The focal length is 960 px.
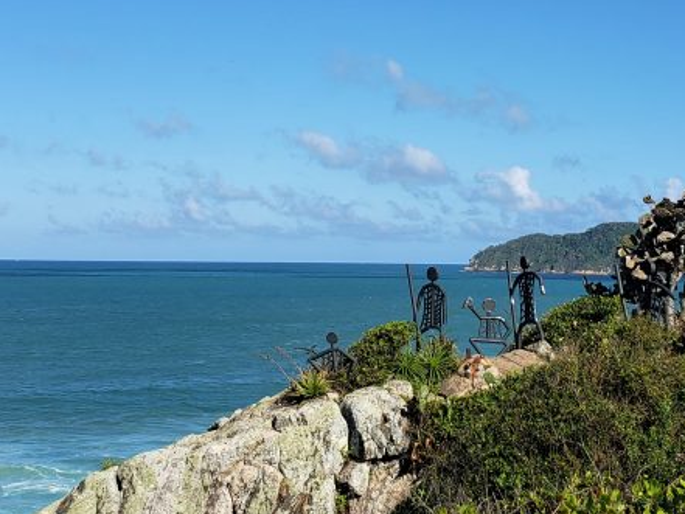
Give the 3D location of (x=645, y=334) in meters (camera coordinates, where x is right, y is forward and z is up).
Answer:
(6.60, 20.42, -1.73)

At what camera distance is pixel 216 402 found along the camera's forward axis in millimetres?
46316

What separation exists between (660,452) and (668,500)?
26.8ft

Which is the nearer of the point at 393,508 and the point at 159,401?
the point at 393,508

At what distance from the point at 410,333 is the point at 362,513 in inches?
195

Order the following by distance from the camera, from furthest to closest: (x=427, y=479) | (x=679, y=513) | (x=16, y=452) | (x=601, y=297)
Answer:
(x=16, y=452)
(x=601, y=297)
(x=427, y=479)
(x=679, y=513)

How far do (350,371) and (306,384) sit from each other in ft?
4.48

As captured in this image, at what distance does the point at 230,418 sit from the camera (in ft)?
72.0

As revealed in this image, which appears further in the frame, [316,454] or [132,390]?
[132,390]

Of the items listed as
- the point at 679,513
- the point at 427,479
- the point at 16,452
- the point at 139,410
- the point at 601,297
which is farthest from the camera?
the point at 139,410

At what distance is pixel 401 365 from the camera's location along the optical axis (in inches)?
760

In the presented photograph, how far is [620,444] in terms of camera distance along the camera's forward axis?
15.4 m

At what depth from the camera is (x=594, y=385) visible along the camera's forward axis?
664 inches

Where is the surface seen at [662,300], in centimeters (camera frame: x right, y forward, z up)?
(890, 2596, -125)

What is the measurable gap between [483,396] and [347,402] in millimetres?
2495

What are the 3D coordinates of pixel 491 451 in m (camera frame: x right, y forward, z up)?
(2.54, 16.30, -3.28)

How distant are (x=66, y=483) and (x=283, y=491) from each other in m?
16.2

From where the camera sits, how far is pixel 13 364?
62049 mm

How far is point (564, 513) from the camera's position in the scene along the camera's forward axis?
6135mm

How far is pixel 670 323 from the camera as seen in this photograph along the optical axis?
24.9 meters

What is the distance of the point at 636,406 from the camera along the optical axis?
16582 millimetres

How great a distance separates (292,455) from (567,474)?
16.0 ft

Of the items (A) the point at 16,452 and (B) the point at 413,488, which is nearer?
(B) the point at 413,488
